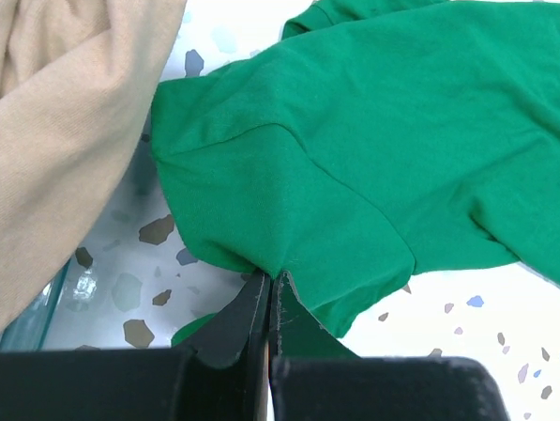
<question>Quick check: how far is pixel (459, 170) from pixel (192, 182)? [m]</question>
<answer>0.208 m</answer>
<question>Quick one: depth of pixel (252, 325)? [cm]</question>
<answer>8.9 cm</answer>
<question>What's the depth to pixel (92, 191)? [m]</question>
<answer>0.145 m</answer>
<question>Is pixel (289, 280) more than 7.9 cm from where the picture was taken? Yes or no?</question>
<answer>yes</answer>
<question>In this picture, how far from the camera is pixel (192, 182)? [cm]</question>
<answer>17.9 cm</answer>
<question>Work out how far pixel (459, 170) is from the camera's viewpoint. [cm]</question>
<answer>27.9 cm</answer>
